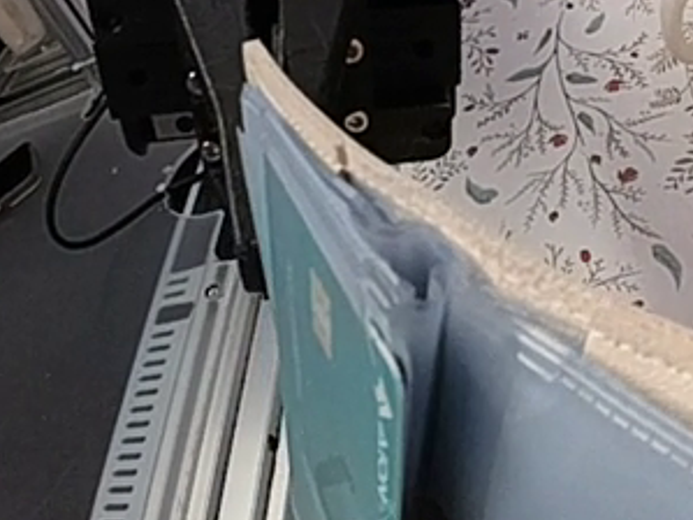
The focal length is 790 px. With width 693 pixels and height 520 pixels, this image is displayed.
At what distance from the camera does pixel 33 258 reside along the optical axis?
24.83 inches

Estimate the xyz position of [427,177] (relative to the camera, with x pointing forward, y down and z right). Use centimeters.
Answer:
(49.9, -5.2, 5.2)

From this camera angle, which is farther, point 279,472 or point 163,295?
point 163,295

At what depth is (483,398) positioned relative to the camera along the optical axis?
7.8cm

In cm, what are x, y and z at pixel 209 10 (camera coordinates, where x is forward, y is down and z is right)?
(17.4, -5.7, -3.2)

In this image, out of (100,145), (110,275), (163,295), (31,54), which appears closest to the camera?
(163,295)

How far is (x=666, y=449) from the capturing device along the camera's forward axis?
6.3 cm

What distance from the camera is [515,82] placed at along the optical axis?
20.56 inches

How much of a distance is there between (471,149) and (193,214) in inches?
8.27

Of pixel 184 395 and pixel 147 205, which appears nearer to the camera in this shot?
pixel 184 395

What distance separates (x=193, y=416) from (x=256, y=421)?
0.044m

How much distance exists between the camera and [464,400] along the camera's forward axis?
81mm

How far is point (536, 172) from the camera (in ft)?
1.515

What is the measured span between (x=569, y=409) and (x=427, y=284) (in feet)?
0.071

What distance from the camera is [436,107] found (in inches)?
8.73

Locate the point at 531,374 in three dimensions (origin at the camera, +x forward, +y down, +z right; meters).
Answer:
(0.072, 0.011, 0.017)

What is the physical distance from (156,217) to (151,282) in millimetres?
68

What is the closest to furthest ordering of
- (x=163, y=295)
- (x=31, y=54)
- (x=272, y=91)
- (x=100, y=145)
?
(x=272, y=91) < (x=163, y=295) < (x=100, y=145) < (x=31, y=54)

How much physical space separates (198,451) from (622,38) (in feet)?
1.252

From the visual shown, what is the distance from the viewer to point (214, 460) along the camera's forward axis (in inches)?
16.72

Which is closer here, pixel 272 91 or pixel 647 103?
pixel 272 91

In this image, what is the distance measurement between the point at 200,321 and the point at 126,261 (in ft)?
0.366

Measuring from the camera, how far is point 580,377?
2.66 inches
